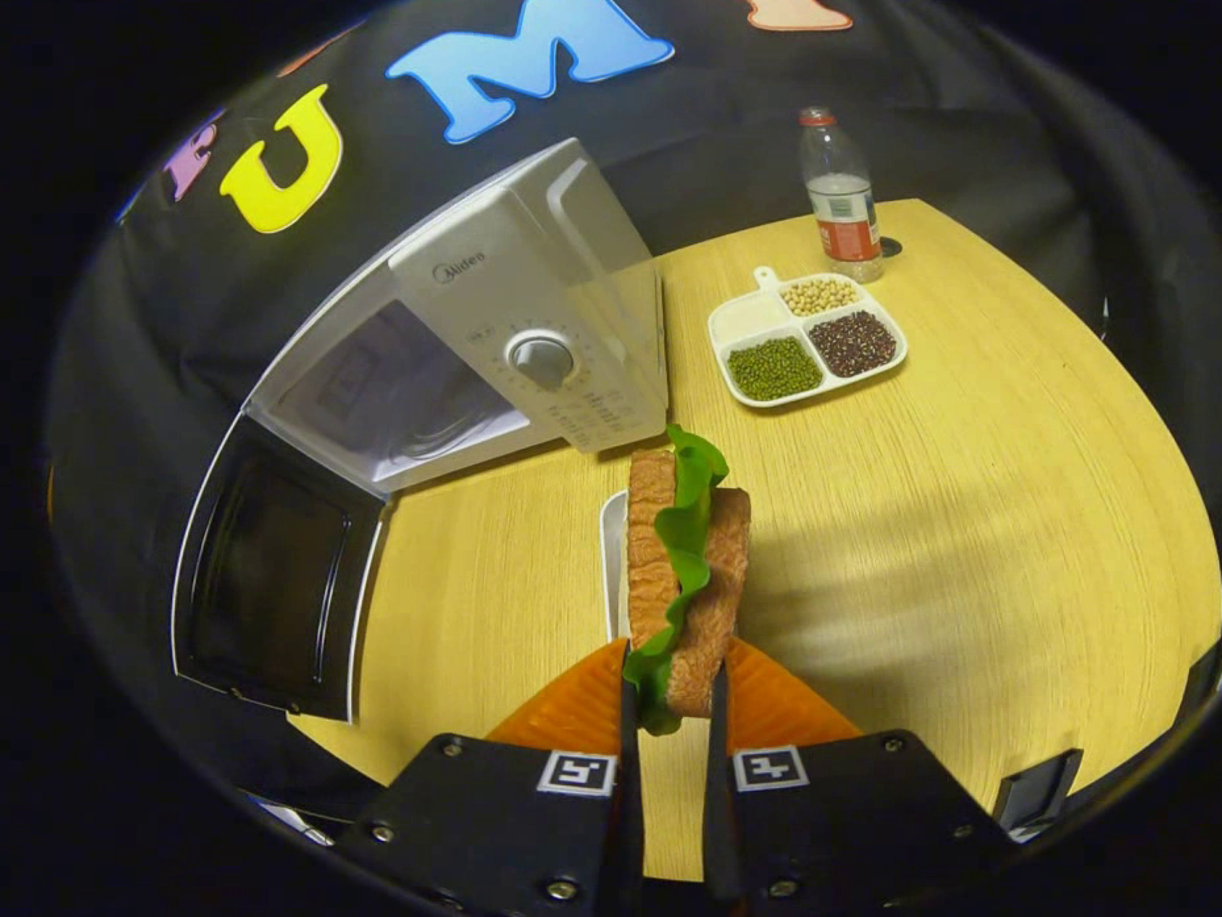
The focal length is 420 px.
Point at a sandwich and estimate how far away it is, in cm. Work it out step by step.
Position in the image: (689, 516)
Opposite edges: (628, 578), (743, 583)
Apparent size = sqrt((743 - 628)^2 + (583 - 578)^2) = 115 px
Real size: about 3.6 cm
Depth = focal length * real size / apparent size = 420 * 3.6 / 115 = 13.1 cm
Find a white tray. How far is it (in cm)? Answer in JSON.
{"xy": [753, 319], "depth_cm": 36.9}
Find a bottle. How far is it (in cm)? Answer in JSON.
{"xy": [853, 216], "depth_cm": 28.9}
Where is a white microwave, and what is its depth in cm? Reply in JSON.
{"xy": [472, 354], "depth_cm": 24.8}
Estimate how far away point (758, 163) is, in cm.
43.3
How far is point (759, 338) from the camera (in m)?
0.350
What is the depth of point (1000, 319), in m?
0.272
